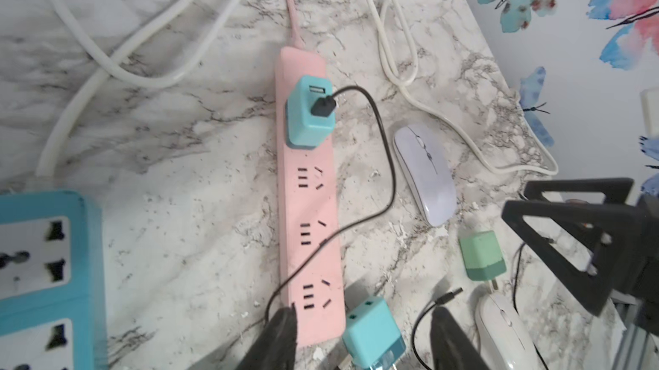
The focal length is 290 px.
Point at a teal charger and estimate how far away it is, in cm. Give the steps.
Position in the image: (373, 337)
Edge pixels: (348, 351), (397, 327)
Size in pixels = sqrt((397 - 348)**2 + (351 - 327)**2) = 55 px
Actual size ~ 4.4 cm
Distance = focal length * actual size / size in pixels = 290 * 4.4 / 55 = 23.2 cm
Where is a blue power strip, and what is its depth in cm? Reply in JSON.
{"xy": [25, 343], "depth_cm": 13.7}
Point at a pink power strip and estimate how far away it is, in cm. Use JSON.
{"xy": [307, 181], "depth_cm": 23.6}
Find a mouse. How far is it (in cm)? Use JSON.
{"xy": [421, 152], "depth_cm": 32.5}
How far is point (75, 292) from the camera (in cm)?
15.0
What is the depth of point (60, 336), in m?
0.143
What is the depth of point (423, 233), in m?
0.321
